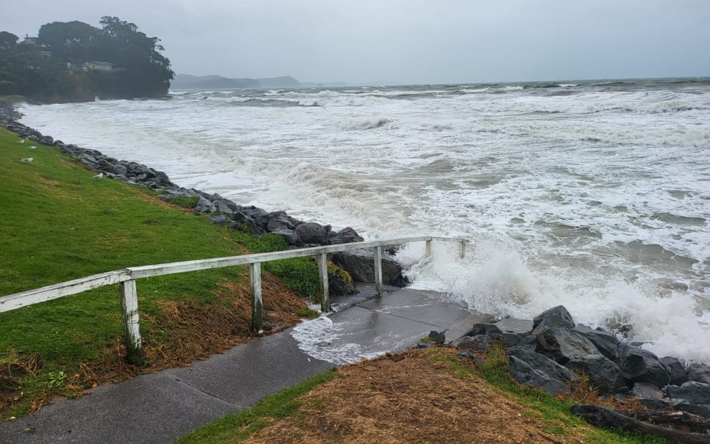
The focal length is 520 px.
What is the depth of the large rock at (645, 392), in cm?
546.1
